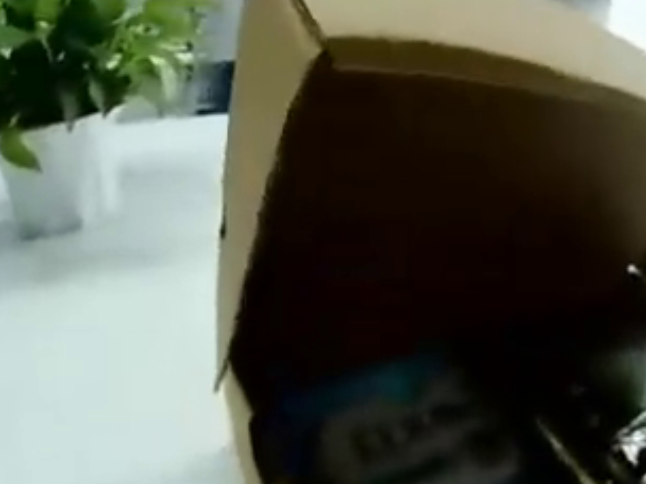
Of the surface at x=196, y=463 and the surface at x=100, y=202, the shallower in depth is the surface at x=196, y=463.
As for the potted green plant at pixel x=45, y=58 and the surface at x=443, y=398, the farther away is the potted green plant at pixel x=45, y=58.
The surface at x=177, y=41 sits 51.0 cm from the camera.
